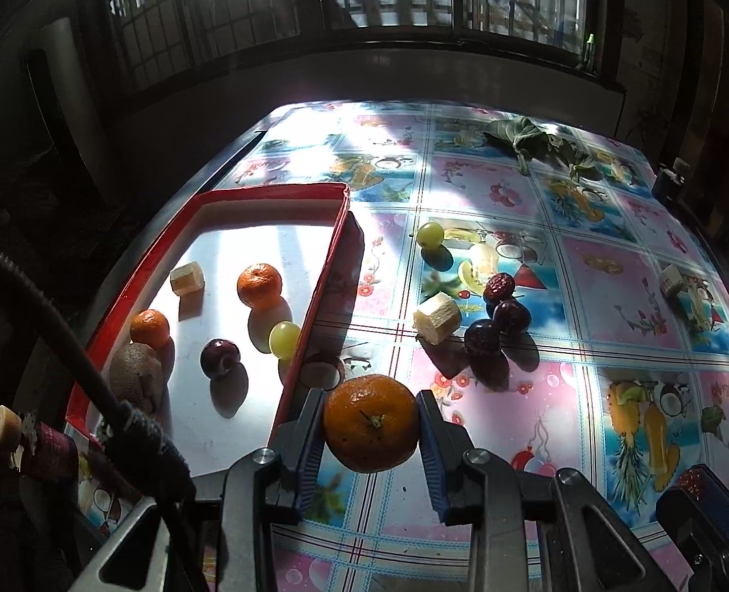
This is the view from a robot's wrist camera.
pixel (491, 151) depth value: 40.7 centimeters
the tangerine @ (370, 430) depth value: 9.4 centimeters
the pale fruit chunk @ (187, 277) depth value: 24.7 centimeters
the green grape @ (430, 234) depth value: 25.9 centimeters
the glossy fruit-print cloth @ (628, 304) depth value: 21.4 centimeters
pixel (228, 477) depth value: 6.5 centimeters
